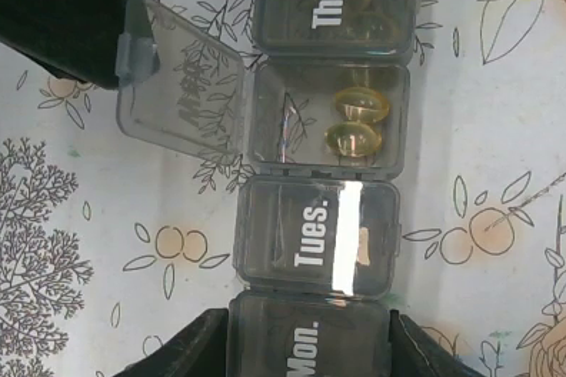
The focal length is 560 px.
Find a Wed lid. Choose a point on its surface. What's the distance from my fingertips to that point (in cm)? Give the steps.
Where the fingertips would meet: at (308, 325), depth ≈ 14.9 cm
Wed lid: at (179, 77), depth ≈ 12.3 cm
Forward = object depth - fingertip depth = 12.3 - 14.9 = -2.6 cm
Right of the fingertips ≈ -2.8 cm
Down from the fingertips ≈ -5.7 cm
Total distance = √(forward² + right² + down²) = √((-2.6)² + (-2.8)² + (-5.7)²) = 6.9 cm
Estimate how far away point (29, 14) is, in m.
0.093
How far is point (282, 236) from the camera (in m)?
0.135
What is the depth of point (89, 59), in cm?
10.4
